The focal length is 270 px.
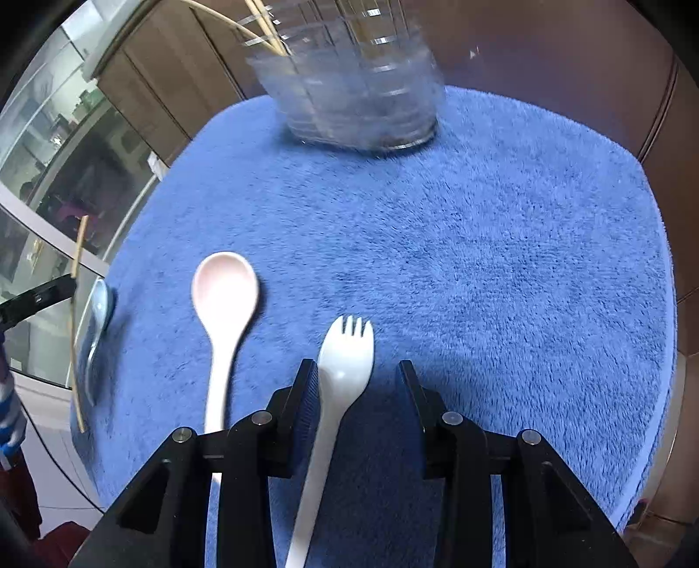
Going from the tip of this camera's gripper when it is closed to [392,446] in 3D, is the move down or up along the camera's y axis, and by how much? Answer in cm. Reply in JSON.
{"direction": "down", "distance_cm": 3.7}

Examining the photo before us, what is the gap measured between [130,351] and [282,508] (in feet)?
0.65

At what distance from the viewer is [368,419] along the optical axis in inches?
4.94

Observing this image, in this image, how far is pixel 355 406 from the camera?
0.13m

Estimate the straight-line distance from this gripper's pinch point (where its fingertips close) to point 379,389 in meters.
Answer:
0.01

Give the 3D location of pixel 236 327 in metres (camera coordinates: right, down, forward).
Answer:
(-0.072, 0.017, 0.150)

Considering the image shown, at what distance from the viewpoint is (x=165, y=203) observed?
253 mm

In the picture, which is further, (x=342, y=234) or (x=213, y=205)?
(x=213, y=205)

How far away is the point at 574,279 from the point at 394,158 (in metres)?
0.15

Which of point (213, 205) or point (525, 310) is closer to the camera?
point (525, 310)

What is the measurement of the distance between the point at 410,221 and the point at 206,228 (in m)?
0.17

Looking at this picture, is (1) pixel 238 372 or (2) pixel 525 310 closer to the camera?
(2) pixel 525 310

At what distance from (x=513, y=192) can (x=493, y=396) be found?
13.0cm

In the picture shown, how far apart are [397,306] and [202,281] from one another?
0.12 metres

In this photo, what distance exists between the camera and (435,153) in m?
0.17

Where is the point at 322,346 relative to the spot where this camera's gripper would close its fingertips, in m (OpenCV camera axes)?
(-0.019, -0.011, 0.011)

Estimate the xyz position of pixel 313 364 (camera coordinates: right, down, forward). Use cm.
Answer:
(-1.9, 2.9, 11.5)

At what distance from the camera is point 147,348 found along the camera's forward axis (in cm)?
18.0

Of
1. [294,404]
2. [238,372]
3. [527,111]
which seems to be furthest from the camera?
[527,111]

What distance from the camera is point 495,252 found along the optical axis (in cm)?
13.9

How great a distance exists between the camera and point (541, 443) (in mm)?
60

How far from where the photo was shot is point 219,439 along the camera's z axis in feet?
0.23

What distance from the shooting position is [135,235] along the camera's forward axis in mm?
252

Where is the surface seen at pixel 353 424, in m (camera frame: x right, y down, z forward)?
(-0.001, 0.064, 0.126)

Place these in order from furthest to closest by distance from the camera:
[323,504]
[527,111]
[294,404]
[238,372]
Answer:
[527,111] → [238,372] → [323,504] → [294,404]

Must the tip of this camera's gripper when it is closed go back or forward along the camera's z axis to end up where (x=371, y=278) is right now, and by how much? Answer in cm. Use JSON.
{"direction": "forward", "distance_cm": 2.3}

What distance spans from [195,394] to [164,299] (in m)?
0.10
